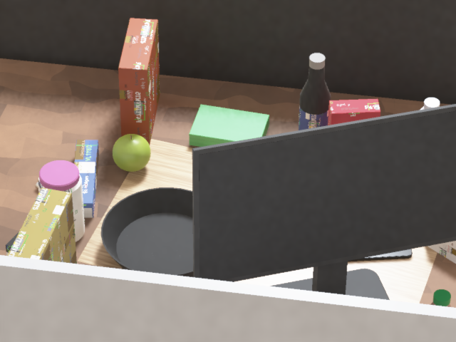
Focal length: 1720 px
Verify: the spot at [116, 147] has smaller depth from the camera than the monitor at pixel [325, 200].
no
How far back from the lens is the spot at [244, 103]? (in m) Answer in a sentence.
Along the camera's viewing axis, the spot at [244, 103] is 3.55 m out.
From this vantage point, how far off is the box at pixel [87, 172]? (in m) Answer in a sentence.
From the viewpoint of this photo, the box at pixel [87, 172] is 3.33 m away.
